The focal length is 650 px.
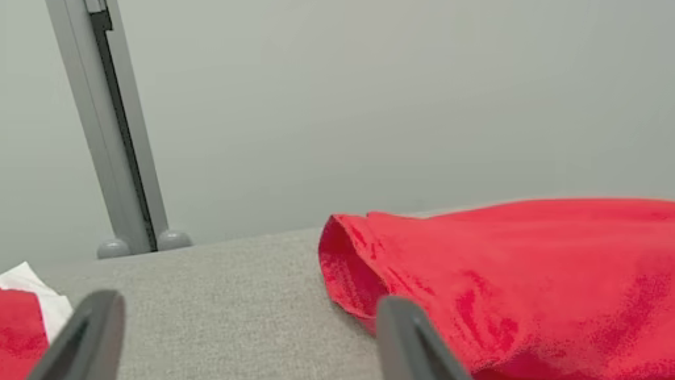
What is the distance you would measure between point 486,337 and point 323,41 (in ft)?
1.547

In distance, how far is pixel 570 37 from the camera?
707 millimetres

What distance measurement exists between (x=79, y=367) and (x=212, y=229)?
661mm

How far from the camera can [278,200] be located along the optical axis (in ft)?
2.406

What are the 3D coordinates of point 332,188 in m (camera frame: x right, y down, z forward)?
(-0.008, -0.001, 0.737)

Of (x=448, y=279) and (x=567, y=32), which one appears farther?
(x=567, y=32)

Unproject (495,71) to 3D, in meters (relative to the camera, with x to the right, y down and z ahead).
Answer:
(0.159, -0.120, 0.710)

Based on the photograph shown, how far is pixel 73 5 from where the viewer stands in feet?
2.059

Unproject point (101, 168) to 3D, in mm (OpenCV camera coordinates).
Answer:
(-261, -25, 692)

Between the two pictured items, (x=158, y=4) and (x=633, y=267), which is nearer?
(x=633, y=267)

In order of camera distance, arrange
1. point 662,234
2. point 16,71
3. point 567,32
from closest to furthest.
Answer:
point 662,234 < point 16,71 < point 567,32

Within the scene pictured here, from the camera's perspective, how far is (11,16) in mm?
618

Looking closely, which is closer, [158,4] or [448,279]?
[448,279]

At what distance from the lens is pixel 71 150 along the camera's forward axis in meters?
0.675

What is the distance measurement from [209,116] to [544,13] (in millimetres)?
352

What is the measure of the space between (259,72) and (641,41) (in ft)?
1.286

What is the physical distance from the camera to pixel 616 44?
0.718 meters

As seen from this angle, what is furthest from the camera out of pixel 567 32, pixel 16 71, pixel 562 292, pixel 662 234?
pixel 567 32

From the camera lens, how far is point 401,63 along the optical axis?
695 millimetres

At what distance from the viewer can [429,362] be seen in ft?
0.305

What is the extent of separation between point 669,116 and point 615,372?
0.571 metres

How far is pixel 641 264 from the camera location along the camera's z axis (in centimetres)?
30.4

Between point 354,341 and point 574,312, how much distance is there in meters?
0.099
